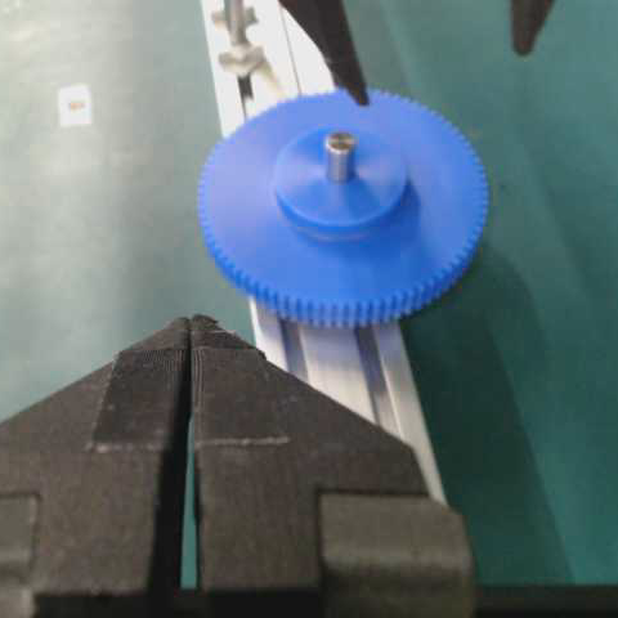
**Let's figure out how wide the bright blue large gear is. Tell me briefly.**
Around 11.8 cm, I'd say.

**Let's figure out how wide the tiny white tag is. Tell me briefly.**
Around 1.9 cm, I'd say.

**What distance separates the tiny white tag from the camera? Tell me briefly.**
48.4 cm or so.

